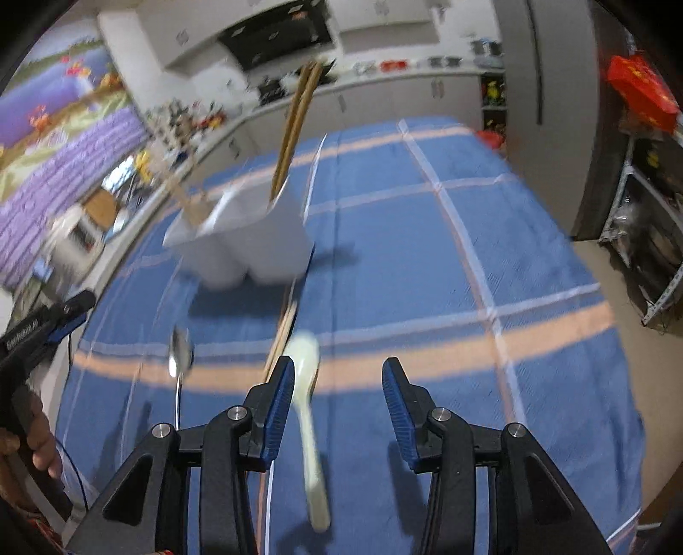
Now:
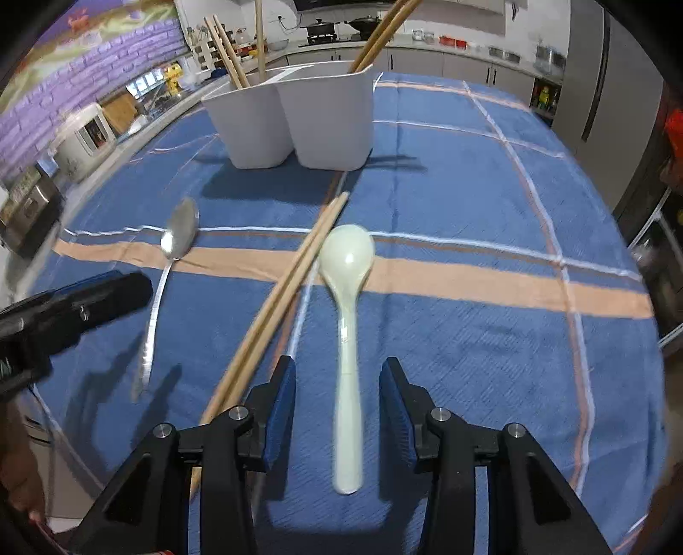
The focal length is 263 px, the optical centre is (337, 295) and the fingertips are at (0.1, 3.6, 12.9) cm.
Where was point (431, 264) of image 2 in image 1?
[365, 358]
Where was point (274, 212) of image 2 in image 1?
[245, 328]
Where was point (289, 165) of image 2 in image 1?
[250, 279]
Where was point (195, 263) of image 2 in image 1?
[197, 384]
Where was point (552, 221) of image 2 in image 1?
[483, 270]
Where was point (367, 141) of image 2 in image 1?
[304, 250]
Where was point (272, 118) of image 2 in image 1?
[223, 256]
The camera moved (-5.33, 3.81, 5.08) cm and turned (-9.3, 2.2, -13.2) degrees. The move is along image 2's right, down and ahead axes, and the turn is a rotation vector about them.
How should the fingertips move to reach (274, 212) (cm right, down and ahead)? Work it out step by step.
In image 1: (245, 328)
Lens distortion: too large to triangulate
Depth ≈ 19.7 cm
Right of the camera ≈ -5.0 cm
Down from the camera ≈ -6.6 cm
Offset = (right, down, depth) - fingertips = (-5.0, -6.6, 19.7) - (0.1, 3.6, 12.9) = (-5.1, -10.2, 6.8) cm
Between the fingers? no
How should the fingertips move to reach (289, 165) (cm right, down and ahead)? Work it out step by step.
In image 1: (250, 279)
Lens distortion: too large to triangulate
Depth ≈ 23.1 cm
Right of the camera ≈ -4.7 cm
Down from the camera ≈ -12.7 cm
Offset = (right, down, depth) - fingertips = (-4.7, -12.7, 23.1) - (0.1, 3.6, 12.9) = (-4.8, -16.3, 10.2) cm
Between the fingers? no
